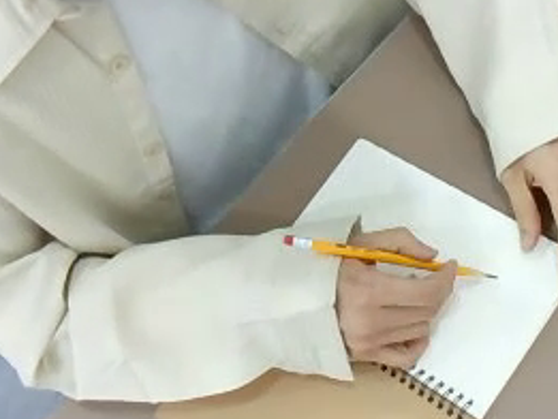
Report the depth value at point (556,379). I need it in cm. Estimated at 50.2 centimetres.
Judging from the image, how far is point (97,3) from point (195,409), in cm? Straight line: 30.5 centimetres.
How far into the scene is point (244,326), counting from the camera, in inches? That's 20.2 inches.
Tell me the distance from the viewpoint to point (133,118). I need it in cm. Depth: 56.1 centimetres.
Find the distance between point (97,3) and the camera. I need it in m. 0.501 metres.
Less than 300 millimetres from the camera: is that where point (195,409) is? Nope.
